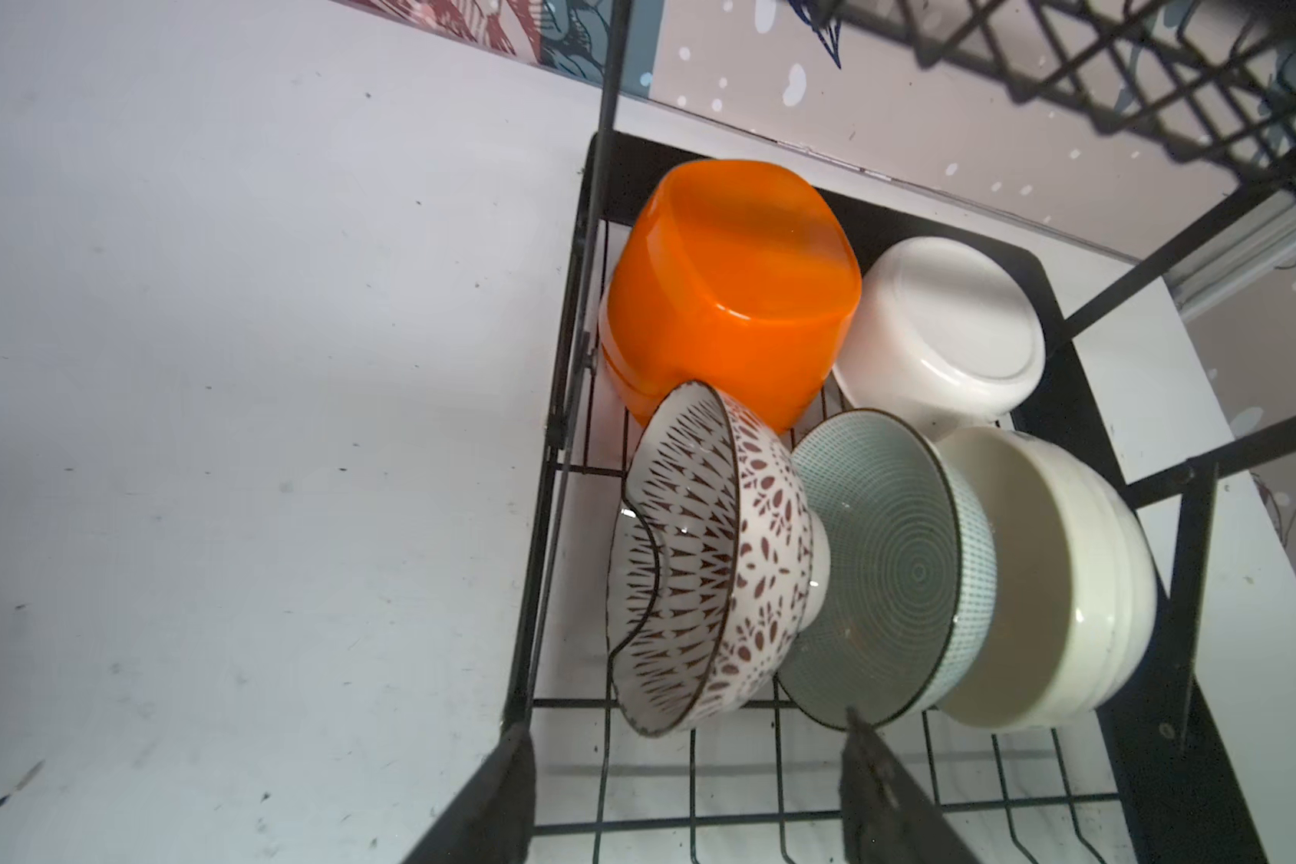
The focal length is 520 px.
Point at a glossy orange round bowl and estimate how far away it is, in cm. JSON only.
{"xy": [733, 289], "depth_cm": 19.5}
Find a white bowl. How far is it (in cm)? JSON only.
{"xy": [1076, 573], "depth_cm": 16.3}
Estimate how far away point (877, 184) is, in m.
0.451
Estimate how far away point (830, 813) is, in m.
0.219
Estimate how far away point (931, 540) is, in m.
0.173
